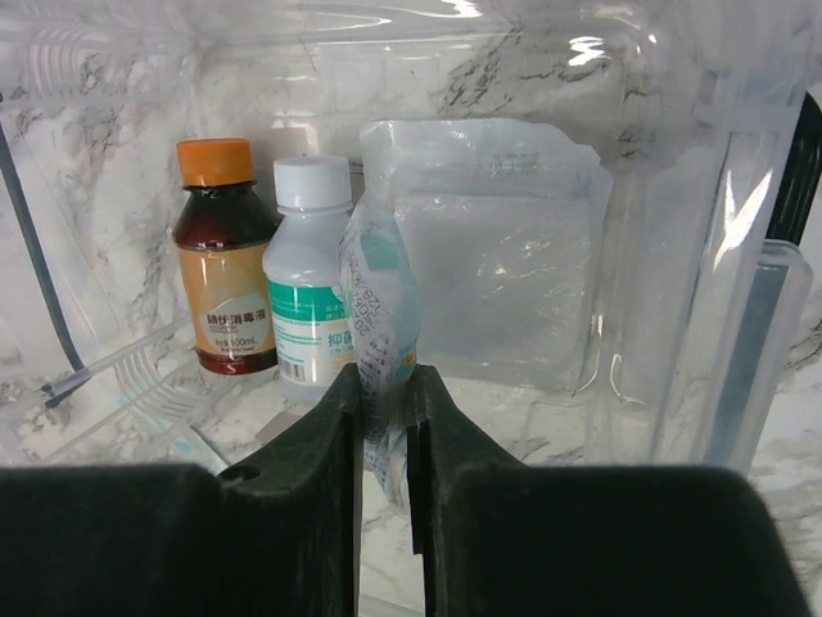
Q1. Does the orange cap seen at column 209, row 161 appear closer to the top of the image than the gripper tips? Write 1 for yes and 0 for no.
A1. 1

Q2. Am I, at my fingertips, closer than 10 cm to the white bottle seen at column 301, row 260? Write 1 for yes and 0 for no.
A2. 1

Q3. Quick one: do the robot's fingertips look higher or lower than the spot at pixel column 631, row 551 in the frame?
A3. higher

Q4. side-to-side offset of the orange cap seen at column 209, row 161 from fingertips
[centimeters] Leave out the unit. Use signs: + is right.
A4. -7.2

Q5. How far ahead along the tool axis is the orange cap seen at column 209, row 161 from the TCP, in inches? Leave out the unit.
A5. 3.6

